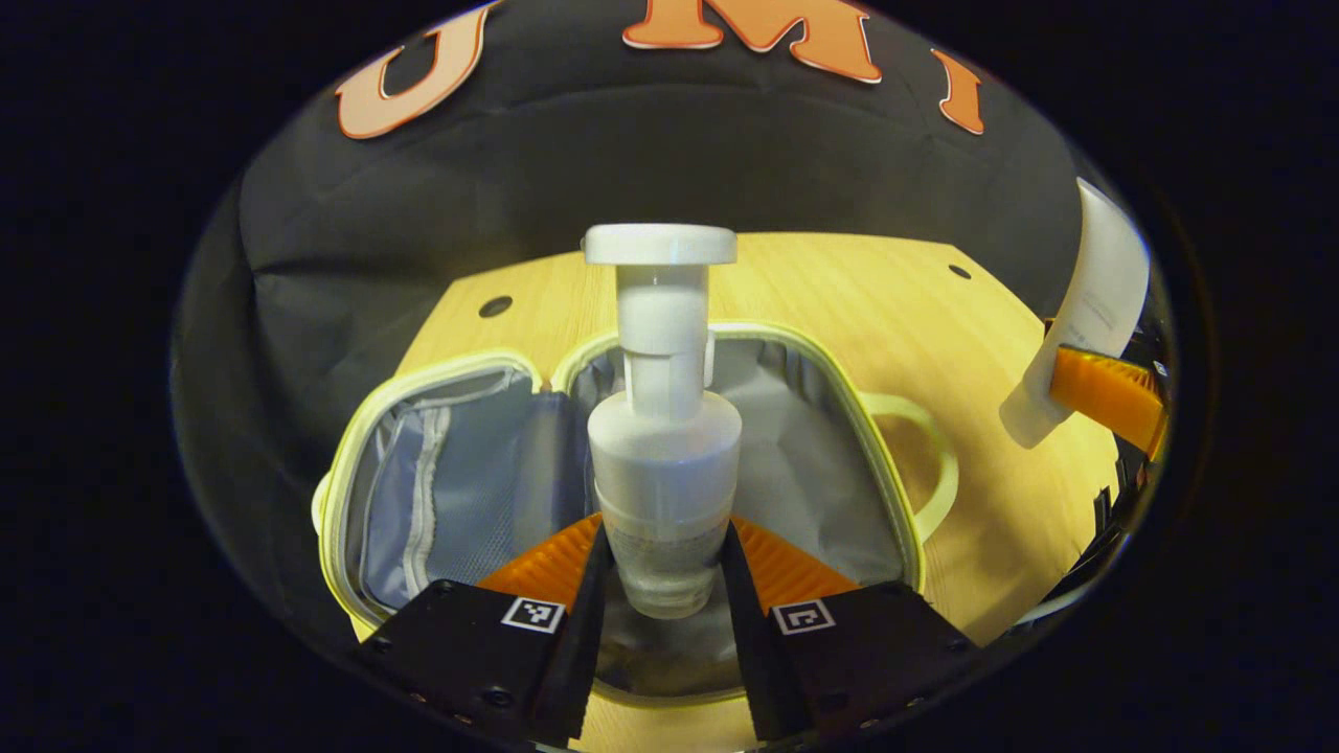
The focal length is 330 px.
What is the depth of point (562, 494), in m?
0.206
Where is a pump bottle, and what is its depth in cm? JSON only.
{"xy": [663, 460], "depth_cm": 8.5}
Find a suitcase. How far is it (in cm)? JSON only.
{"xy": [889, 471], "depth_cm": 18.3}
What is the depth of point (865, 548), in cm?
17.6
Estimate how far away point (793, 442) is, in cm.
26.1
